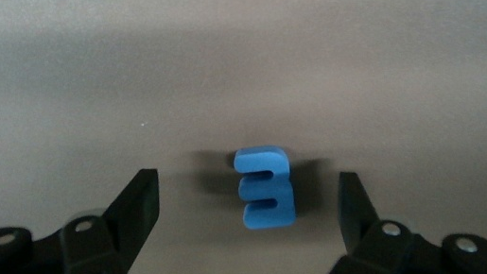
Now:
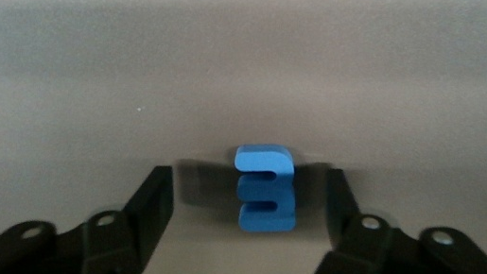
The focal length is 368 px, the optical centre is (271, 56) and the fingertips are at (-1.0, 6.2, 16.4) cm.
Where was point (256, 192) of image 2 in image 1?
[257, 191]
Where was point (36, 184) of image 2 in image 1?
[54, 203]
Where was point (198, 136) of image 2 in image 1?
[198, 144]
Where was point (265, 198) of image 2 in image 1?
[265, 196]
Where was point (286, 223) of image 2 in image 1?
[286, 218]
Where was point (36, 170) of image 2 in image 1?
[53, 190]
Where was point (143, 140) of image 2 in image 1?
[148, 152]
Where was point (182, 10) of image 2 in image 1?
[173, 30]
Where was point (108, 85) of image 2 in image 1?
[112, 105]
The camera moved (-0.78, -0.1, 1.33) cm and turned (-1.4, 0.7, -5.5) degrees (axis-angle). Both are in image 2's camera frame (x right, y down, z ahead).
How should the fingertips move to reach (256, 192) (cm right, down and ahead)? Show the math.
In image 1: (257, 191)
Lens distortion: small
With the camera's turn undone = (257, 191) rotated by (1.4, -0.7, 5.5) degrees = (240, 179)
Parallax in x = 240 - 256 = -16 px
Pixels from centre = 240 - 271 = -31 px
Depth = (focal length · move right - pixels from centre · move ahead) / parallax = (368 · (-0.78) - (-31) · 1.33) / (-16) = (-287.04 - (-41.23)) / (-16) = -245.81 / (-16) = 15.4 cm
Right of the camera = (x - centre x) · depth / focal length = (256 - 271) · 15.4 / 368 = -0.6 cm
Down from the camera = (y - centre y) · depth / focal length = (192 - 56) · 15.4 / 368 = 5.7 cm
From the fingertips = (right, down, depth) - fingertips = (-0.6, 5.7, 15.4) - (-1.0, 6.2, 16.4) = (0.4, -0.5, -1.0) cm
Is that point where the fingertips would close? yes
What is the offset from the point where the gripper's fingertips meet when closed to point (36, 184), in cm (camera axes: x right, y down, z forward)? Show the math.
In image 1: (54, 203)
Lens distortion: small
With the camera's turn undone = (54, 203) rotated by (1.4, -0.7, 5.5) degrees = (37, 172)
Parallax in y = 172 - 184 = -12 px
Pixels from centre = 172 - 56 = 116 px
Depth = (focal length · move down - pixels from centre · move ahead) / parallax = (368 · (-0.1) - 116 · 1.33) / (-12) = (-36.8 - 154.28) / (-12) = -191.08 / (-12) = 15.9 cm
Right of the camera ≈ -10.3 cm
Down from the camera ≈ 5.6 cm
From the fingertips = (right, down, depth) - fingertips = (-10.3, 5.6, 15.9) - (-1.0, 6.2, 16.4) = (-9.3, -0.6, -0.5) cm
Is that point where the fingertips would close? no
